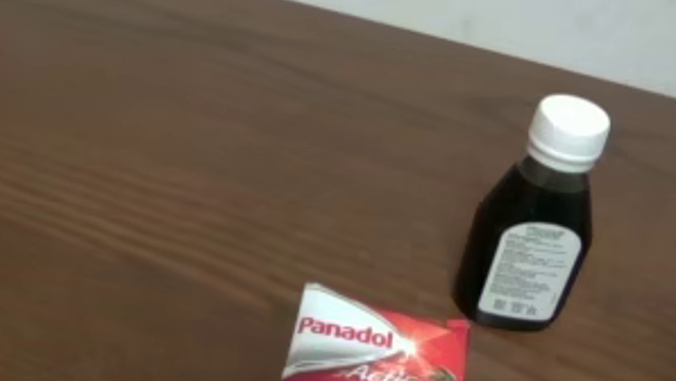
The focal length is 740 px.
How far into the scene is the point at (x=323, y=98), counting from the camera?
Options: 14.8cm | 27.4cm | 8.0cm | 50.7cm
50.7cm

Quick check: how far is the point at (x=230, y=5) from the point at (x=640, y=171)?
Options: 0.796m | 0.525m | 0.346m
0.346m

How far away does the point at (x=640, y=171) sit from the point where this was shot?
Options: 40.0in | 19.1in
19.1in

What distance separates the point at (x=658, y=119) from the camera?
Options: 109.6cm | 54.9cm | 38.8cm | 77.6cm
54.9cm

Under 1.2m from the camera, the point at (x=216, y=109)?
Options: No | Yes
Yes

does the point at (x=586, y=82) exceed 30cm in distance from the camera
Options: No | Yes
Yes

